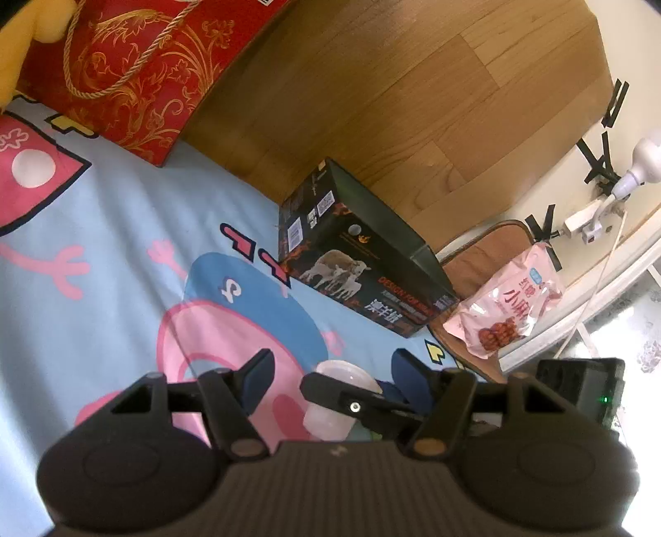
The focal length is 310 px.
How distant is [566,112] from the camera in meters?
0.301

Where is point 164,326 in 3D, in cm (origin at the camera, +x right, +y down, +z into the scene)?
(-9.8, 2.4, 15.3)

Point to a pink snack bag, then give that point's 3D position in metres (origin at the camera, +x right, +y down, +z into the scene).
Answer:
[506,302], at (0.285, 0.030, 0.465)

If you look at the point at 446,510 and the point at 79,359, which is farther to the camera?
the point at 79,359

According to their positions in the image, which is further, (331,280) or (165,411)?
(331,280)

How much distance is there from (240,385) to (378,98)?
0.336 m

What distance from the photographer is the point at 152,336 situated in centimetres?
14.4

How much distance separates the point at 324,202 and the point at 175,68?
17.6 cm

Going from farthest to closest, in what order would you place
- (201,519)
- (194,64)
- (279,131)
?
(279,131), (194,64), (201,519)

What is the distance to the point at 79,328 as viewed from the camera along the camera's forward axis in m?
0.111

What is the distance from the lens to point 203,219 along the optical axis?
0.233 meters

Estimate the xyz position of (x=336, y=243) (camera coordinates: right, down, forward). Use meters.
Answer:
(-0.002, -0.035, 0.263)

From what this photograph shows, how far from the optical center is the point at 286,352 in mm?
216

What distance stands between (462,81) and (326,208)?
9.46 inches

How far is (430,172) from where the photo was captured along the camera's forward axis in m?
0.384

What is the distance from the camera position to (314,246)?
0.857 ft

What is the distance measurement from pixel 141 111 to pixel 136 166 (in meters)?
0.048

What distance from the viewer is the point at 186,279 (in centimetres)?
18.5
